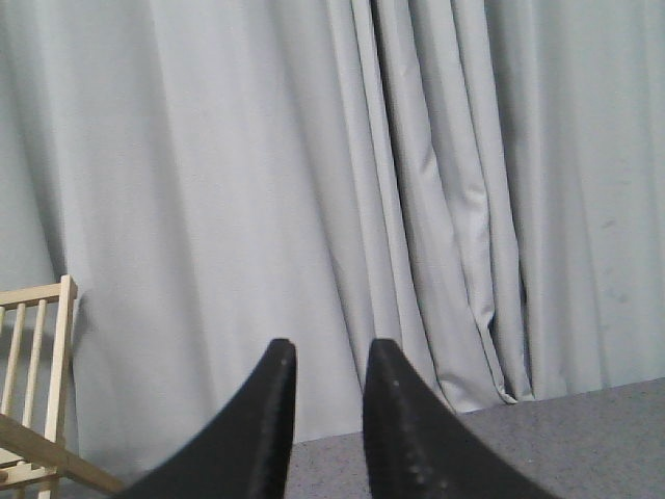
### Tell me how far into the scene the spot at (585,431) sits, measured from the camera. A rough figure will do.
63 centimetres

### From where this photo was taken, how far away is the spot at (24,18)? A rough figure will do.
60 centimetres

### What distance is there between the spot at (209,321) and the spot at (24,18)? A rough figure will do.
43 centimetres

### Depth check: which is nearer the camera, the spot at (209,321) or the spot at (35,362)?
The spot at (35,362)

